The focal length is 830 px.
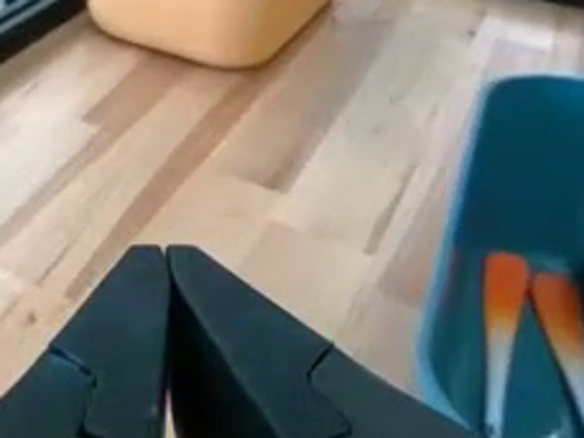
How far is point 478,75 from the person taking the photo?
1.707 ft

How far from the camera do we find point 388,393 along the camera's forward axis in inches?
2.80

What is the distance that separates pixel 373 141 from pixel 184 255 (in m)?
0.346

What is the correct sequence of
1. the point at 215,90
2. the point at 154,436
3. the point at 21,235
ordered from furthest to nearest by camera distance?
the point at 215,90
the point at 21,235
the point at 154,436

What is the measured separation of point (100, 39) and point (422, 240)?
23.3 centimetres

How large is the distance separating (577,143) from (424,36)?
228 mm

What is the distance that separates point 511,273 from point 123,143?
0.180 metres

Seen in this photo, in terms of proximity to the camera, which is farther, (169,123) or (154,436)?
(169,123)

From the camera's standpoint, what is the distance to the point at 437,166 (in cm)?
43.0

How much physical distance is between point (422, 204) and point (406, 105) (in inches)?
3.76

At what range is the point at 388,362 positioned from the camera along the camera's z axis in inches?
12.41

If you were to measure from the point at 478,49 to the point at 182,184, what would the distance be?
0.254 meters

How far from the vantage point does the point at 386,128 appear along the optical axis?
45.3 cm

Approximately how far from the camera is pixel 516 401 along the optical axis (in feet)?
1.006

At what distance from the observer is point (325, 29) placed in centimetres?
54.9

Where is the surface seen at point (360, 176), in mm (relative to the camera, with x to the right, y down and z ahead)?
(31, -21, 412)

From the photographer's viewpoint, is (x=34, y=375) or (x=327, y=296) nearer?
(x=34, y=375)

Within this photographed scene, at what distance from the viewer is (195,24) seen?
444 mm

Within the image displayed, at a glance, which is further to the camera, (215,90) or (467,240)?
(215,90)

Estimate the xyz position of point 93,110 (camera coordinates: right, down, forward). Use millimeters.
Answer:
(-103, -56, 421)

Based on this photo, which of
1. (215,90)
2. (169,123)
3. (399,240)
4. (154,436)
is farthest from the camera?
(215,90)

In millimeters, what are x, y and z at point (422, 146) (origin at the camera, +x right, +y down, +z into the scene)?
(63, -38, 444)

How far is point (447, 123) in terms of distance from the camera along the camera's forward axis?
1.534 ft
